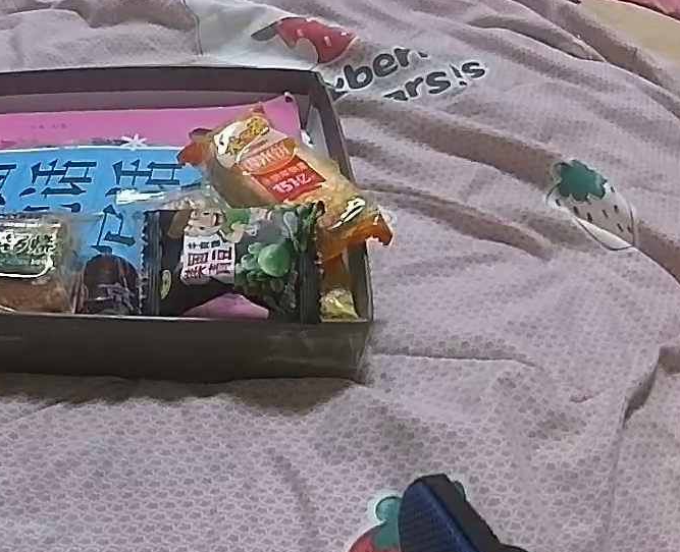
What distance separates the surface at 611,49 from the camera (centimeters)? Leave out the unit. 52.2
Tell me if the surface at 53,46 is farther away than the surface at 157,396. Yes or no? Yes.
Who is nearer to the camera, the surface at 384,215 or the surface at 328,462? surface at 328,462
